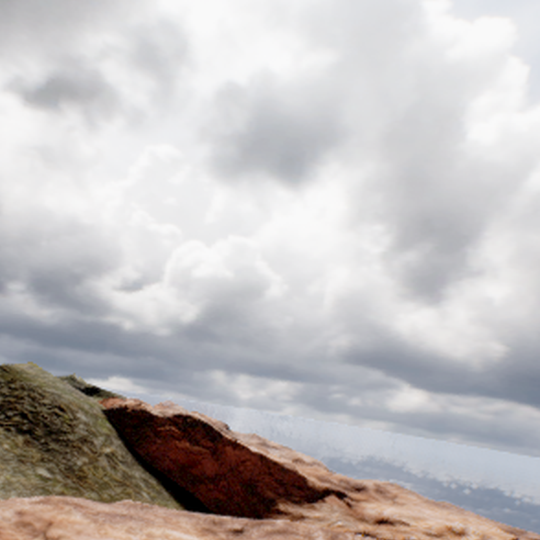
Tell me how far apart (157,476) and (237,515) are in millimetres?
8660

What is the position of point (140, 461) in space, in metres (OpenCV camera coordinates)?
(-12.58, 18.99, 54.16)

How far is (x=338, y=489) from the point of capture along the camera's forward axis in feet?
214

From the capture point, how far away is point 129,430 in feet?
188

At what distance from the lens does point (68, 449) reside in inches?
1812

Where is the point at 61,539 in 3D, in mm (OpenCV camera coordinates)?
(-12166, 15969, 31042)

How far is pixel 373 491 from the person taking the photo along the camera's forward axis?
70905 mm

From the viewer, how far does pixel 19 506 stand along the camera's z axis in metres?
32.4

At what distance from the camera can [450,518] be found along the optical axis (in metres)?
68.3

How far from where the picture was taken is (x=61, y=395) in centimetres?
5448

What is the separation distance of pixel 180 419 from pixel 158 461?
203 inches

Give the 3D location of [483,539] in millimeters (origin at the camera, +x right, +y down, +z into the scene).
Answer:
(19952, 26066, 57492)

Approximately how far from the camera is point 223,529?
4172 centimetres

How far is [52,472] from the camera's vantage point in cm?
4227
